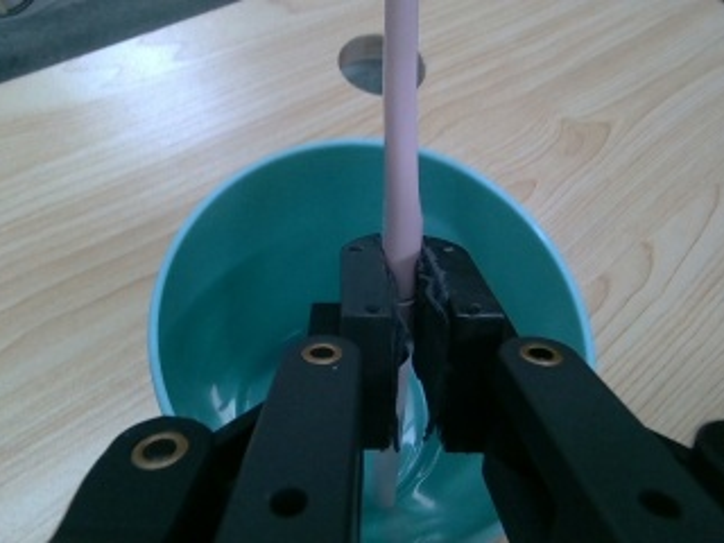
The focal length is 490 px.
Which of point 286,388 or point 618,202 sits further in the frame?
point 618,202

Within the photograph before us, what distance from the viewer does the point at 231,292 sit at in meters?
0.129

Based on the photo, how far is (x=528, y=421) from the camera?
6.3 centimetres

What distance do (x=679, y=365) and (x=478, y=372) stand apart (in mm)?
182

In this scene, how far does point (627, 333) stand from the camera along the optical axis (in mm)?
219

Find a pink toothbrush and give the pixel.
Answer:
[399, 136]

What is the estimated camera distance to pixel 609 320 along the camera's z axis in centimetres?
22.2

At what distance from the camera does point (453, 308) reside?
0.080m

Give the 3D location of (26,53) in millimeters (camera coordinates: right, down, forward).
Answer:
(-765, -497, 1092)

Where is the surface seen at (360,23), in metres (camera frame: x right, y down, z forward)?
(-0.001, -0.149, 0.295)

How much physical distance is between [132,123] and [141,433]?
21.6 centimetres

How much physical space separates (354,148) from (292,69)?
0.192 meters

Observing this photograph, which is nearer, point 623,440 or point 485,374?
point 623,440

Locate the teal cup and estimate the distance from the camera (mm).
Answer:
[272,286], 147 mm

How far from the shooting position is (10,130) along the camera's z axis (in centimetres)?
22.6

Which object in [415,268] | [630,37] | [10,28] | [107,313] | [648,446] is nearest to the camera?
[648,446]

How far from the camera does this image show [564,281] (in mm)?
105

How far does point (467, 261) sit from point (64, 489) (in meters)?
0.157

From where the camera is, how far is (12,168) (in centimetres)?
21.7
